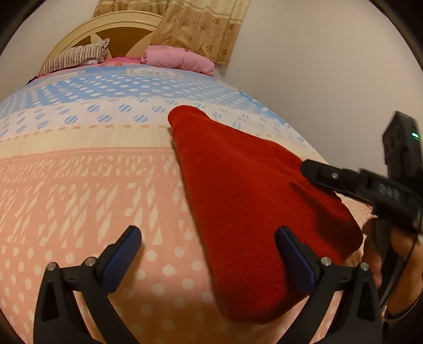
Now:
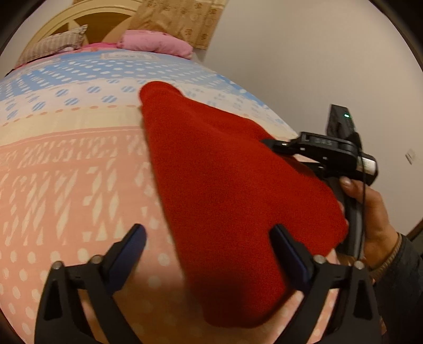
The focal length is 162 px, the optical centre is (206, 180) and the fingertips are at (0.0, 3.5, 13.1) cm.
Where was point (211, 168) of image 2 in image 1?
[235, 187]
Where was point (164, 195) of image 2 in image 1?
[197, 211]
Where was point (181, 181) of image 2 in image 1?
[210, 199]
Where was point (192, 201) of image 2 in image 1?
[219, 216]
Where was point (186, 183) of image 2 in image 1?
[214, 200]
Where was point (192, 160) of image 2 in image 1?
[219, 181]
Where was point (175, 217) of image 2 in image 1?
[205, 229]
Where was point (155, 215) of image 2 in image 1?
[190, 227]
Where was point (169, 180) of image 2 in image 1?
[200, 197]
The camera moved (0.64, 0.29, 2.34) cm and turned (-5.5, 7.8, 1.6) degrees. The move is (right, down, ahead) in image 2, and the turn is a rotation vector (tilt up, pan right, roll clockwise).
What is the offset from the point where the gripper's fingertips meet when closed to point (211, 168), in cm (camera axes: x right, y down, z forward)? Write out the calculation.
Match in image 1: (235, 187)
Lens distortion: small
With the camera's turn undone = (235, 187) rotated by (5.5, -7.8, -1.6) degrees = (213, 171)
Parallax in y = 171 - 168 = 3 px, too small to triangulate
Estimated depth ≈ 11.5 cm
Right of the camera = (x - centre x) * depth / focal length = (211 - 206) * 11.5 / 162 = 0.4 cm
Down from the camera = (y - centre y) * depth / focal length = (168 - 180) * 11.5 / 162 = -0.9 cm
From the fingertips = (right, down, depth) - fingertips = (0.4, -0.9, 11.5) - (0.0, 3.5, 13.1) = (0.4, -4.4, -1.6) cm
Between the fingers? no
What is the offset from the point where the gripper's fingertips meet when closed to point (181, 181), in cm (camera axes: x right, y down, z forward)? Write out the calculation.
Match in image 1: (210, 199)
Lens distortion: small
With the camera's turn undone = (210, 199) rotated by (5.5, -7.8, -1.6) degrees = (188, 184)
Parallax in x = 188 - 181 = 7 px, too small to triangulate
Estimated depth ≈ 11.9 cm
Right of the camera = (x - centre x) * depth / focal length = (181 - 206) * 11.9 / 162 = -1.8 cm
Down from the camera = (y - centre y) * depth / focal length = (181 - 180) * 11.9 / 162 = 0.1 cm
From the fingertips = (right, down, depth) - fingertips = (-1.8, 0.1, 11.9) - (0.0, 3.5, 13.1) = (-1.8, -3.4, -1.2) cm
Between the fingers? no
